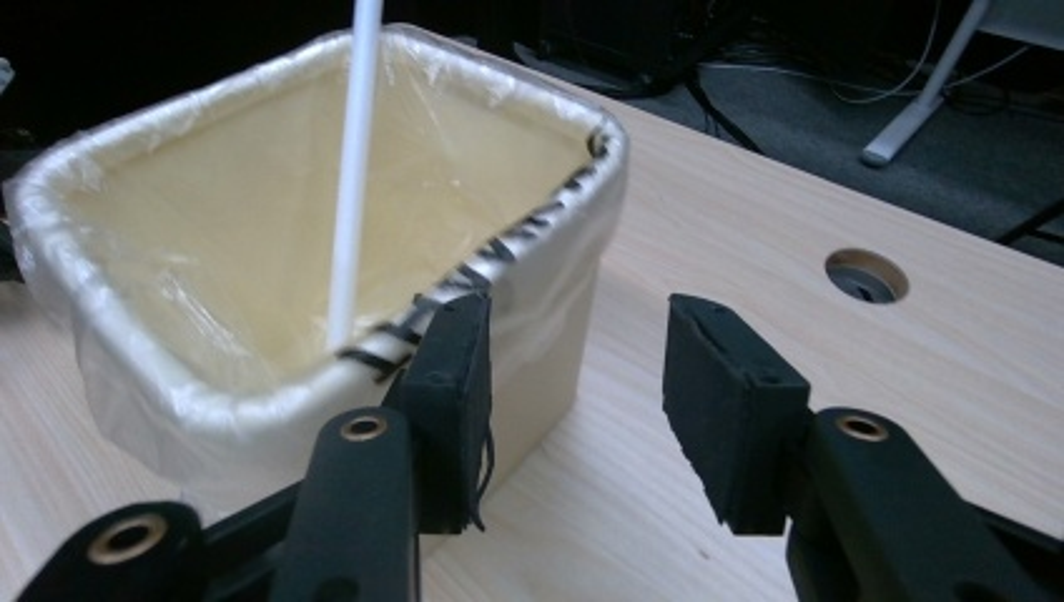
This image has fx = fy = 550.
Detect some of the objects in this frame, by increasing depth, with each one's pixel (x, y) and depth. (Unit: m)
- beige trash bin: [184, 244], 0.226 m
- black cable: [1017, 232], 1.058 m
- black cable: [693, 86], 1.695 m

